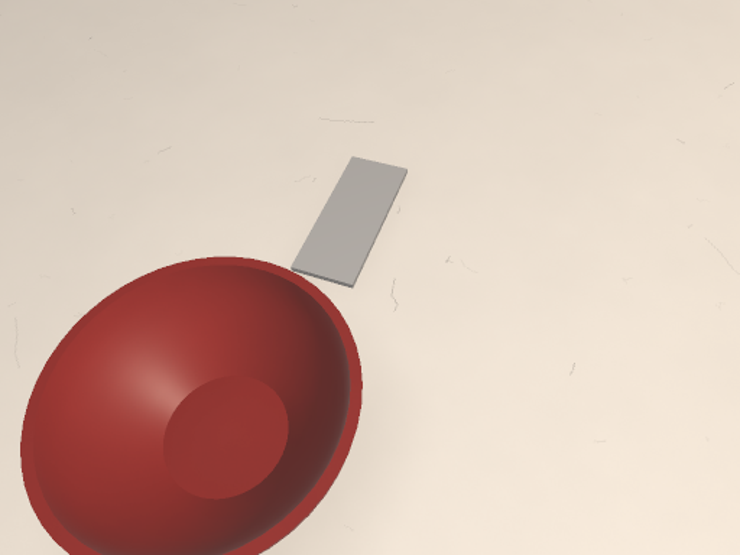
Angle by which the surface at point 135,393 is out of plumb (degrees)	43
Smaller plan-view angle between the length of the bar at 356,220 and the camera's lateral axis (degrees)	69
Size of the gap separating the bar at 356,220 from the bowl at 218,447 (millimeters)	41
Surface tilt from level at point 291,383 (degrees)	44
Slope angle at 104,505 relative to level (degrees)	54
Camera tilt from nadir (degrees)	35
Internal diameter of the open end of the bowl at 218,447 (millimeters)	108
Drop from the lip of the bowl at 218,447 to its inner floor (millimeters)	41
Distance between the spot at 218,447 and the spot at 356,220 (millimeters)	127
